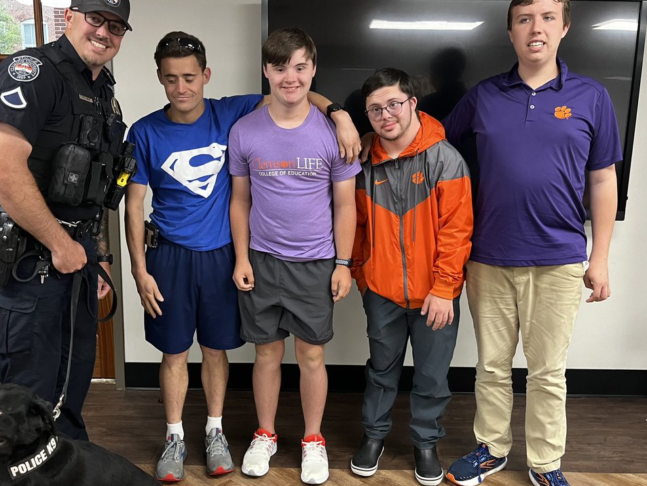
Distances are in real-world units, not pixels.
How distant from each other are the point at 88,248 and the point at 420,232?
1.12 meters

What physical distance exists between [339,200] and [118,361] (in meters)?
1.64

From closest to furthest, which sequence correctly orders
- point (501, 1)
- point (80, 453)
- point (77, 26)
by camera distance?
point (80, 453) → point (77, 26) → point (501, 1)

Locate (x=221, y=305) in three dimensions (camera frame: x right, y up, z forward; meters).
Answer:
(-0.38, -0.23, 2.31)

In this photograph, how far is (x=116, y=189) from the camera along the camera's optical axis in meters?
2.03

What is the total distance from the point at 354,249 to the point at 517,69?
2.80ft

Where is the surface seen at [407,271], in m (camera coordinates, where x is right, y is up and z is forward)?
(0.30, -0.10, 2.21)

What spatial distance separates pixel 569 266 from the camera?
2144 millimetres

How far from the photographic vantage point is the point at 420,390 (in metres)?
2.32

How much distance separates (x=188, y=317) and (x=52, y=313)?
534 mm

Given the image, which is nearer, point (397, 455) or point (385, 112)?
point (385, 112)

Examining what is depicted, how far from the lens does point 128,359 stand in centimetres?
314

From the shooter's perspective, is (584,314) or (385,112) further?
(584,314)

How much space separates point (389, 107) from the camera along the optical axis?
2109mm

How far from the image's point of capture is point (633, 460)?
8.27 feet

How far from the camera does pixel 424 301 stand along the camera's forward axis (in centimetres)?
221

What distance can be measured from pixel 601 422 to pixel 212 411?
1785mm

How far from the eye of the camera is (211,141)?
2.22m

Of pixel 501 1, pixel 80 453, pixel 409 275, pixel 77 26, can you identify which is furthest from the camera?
pixel 501 1

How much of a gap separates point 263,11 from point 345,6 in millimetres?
361

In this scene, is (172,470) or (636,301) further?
(636,301)

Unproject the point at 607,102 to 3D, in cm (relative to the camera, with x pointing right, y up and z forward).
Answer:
(95, 47, 211)

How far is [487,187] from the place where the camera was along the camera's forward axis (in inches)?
86.1
